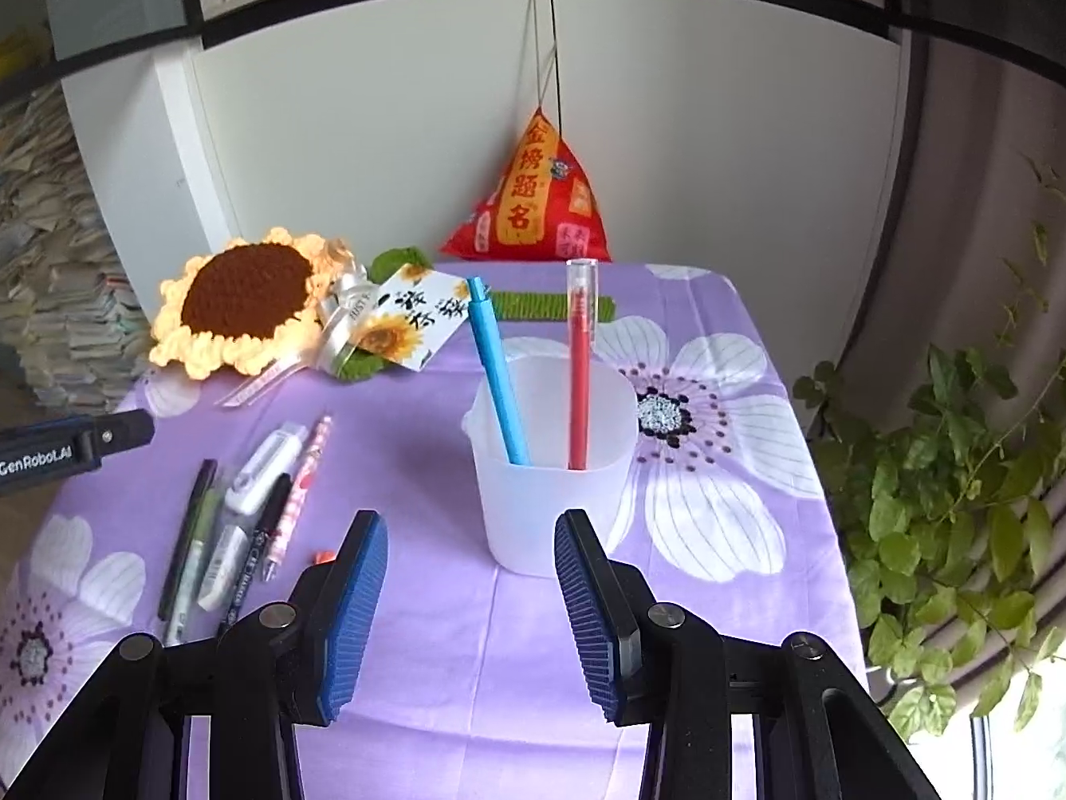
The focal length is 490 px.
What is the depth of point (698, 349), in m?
0.362
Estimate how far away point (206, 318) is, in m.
0.373
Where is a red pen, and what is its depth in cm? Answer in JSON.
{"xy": [579, 435], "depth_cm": 20.4}
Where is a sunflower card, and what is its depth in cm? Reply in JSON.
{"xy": [415, 309], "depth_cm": 39.2}
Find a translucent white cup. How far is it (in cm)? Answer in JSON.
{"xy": [521, 499], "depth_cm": 19.7}
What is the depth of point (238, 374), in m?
0.403
